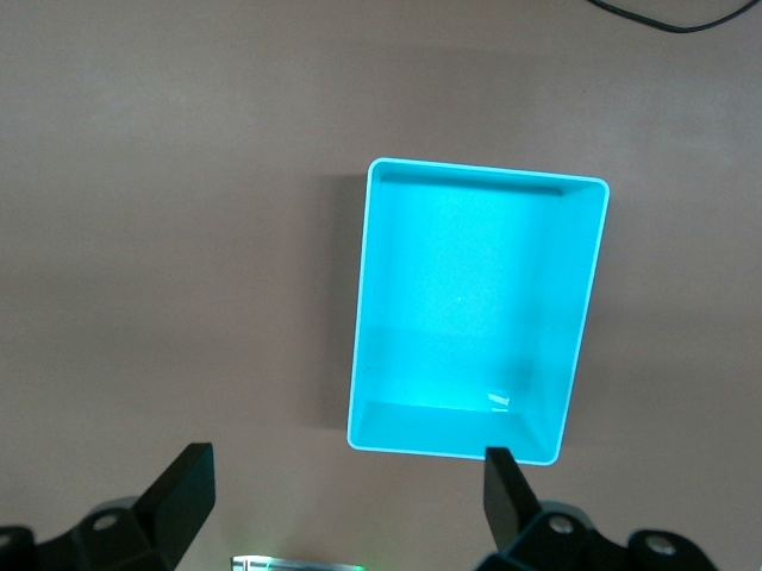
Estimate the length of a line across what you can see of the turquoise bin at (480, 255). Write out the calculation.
Physical size: about 24.4 cm
Opposite edges: (358, 302), (584, 321)
Apparent size = sqrt((584 - 358)^2 + (321 - 302)^2) = 227 px
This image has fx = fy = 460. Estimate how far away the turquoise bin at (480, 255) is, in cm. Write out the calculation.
Depth = focal length * physical size / apparent size = 460 * 24.4 / 227 = 49.4 cm
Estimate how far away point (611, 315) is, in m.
0.552
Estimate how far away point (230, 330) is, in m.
0.565
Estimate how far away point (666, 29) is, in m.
0.484
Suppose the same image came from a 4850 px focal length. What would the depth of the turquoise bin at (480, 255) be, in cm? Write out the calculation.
Depth = focal length * physical size / apparent size = 4850 * 24.4 / 227 = 521.3 cm
